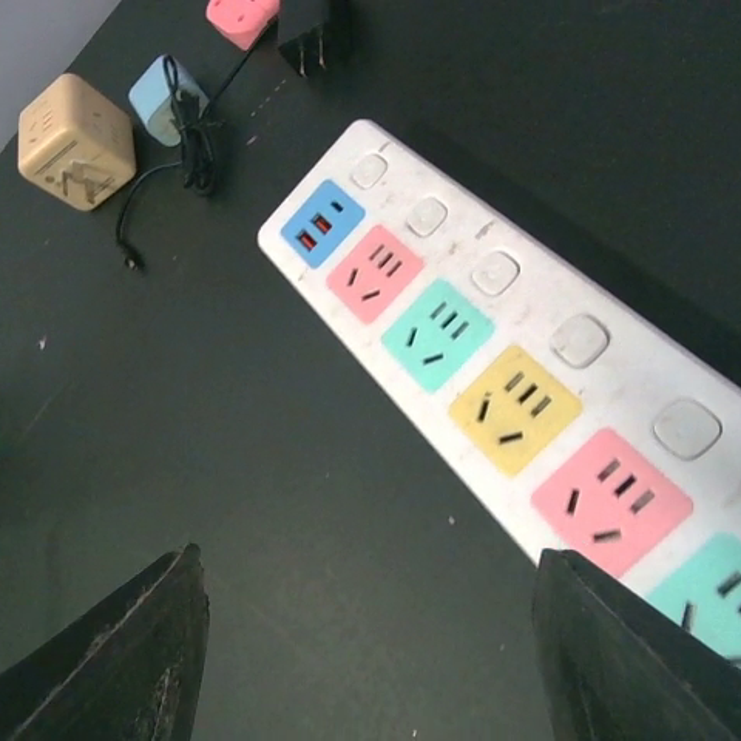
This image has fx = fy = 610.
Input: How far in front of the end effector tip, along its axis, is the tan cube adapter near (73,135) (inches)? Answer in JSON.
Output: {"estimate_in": 13.0}
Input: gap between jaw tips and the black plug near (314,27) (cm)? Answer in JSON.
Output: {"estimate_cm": 32.3}
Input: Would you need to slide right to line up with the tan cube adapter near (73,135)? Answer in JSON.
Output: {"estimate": false}
